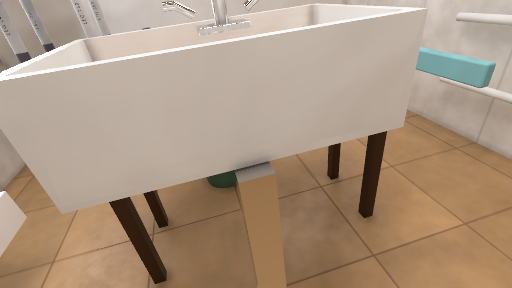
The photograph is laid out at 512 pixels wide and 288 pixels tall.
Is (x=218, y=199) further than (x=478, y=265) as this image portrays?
Yes

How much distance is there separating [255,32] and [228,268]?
91.2cm

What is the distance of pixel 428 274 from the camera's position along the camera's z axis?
947mm

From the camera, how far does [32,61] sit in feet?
1.593

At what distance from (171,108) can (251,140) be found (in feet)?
0.549

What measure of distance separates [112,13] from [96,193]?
83.22 inches

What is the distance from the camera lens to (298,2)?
7.828 ft

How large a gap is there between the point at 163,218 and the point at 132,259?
213 millimetres

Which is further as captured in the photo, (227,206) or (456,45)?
(456,45)

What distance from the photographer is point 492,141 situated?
149.5 cm

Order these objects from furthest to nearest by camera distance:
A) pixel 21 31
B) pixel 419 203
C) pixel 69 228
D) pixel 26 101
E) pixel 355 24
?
pixel 21 31 > pixel 69 228 > pixel 419 203 > pixel 355 24 > pixel 26 101

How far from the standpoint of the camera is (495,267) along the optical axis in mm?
941

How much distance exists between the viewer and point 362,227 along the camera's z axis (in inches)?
45.42

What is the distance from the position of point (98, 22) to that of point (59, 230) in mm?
1131

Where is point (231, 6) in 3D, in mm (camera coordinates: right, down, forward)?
(-215, -1209, 2256)

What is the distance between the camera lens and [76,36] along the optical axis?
2.067 meters

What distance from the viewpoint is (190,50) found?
413 millimetres

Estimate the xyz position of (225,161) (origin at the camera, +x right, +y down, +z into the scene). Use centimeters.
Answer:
(-6.3, 3.6, 53.3)

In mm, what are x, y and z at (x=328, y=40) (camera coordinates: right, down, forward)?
(132, -188, 466)

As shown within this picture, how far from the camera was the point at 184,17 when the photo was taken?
2.202m

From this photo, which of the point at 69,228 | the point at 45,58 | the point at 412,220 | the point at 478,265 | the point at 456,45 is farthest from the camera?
the point at 456,45

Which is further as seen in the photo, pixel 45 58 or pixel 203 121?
pixel 45 58

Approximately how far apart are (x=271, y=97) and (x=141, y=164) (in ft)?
0.911
